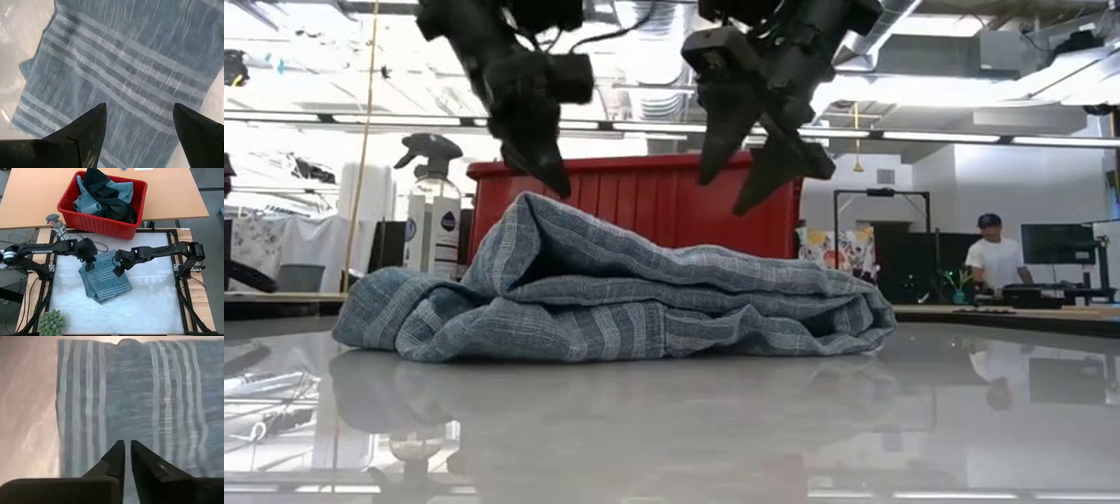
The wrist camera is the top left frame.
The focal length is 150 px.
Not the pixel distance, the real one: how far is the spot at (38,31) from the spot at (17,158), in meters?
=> 0.312m.
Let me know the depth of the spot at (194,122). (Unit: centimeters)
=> 7.4cm.
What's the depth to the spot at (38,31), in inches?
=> 11.9in.
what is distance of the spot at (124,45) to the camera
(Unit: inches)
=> 7.7in.
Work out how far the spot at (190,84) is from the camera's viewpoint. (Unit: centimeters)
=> 16.9cm.
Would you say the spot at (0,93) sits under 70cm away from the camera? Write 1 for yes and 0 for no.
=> 1
